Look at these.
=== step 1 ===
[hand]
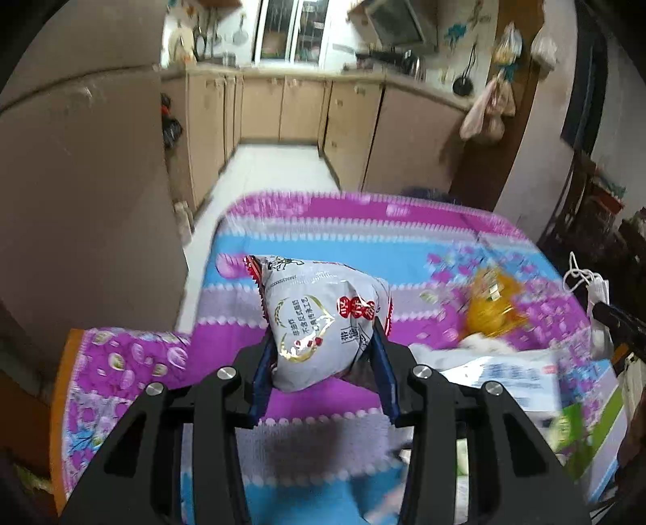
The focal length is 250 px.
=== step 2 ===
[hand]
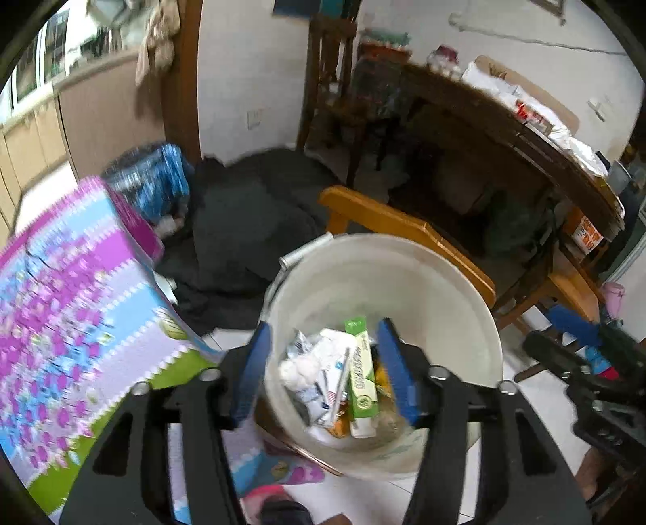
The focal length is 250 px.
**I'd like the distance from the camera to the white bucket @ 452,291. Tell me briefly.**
The white bucket @ 452,291 sits about 282 millimetres away.

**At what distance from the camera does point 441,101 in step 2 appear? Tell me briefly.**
Around 421 millimetres.

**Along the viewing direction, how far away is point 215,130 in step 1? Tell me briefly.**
1207 millimetres or so.

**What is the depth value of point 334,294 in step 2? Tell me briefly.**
It's about 338 millimetres away.

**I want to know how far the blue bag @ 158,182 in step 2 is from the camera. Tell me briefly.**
I'd say 680 millimetres.

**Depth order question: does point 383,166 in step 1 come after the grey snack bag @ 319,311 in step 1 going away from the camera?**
Yes

